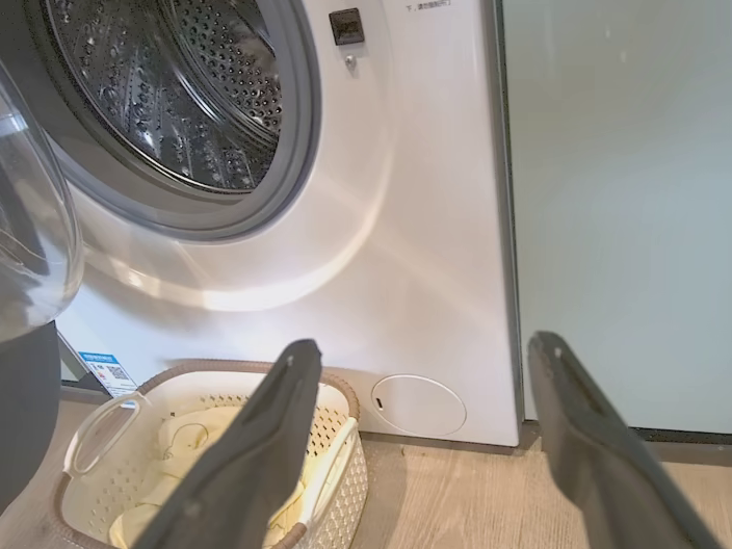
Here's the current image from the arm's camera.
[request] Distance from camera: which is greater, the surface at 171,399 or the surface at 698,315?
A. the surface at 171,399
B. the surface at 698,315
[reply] A
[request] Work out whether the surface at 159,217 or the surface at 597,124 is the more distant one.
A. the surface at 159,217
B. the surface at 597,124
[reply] A
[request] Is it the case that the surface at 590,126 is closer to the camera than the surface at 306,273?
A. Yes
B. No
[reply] A
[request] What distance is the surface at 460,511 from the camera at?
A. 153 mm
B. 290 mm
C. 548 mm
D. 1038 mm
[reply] C
